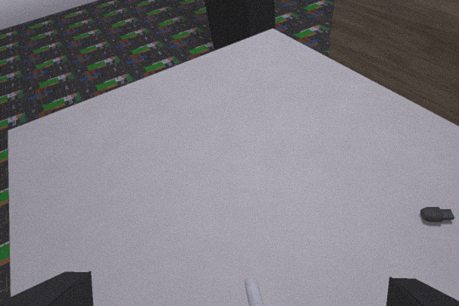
Before grasping the plug, should you move the gripper right?
=> yep
From the tips of the fingers, how far forward along the approach axis is the plug? (in inches)
=> 8.3
How far away from the fingertips is the point at column 357, row 281? (in inches)
=> 9.0
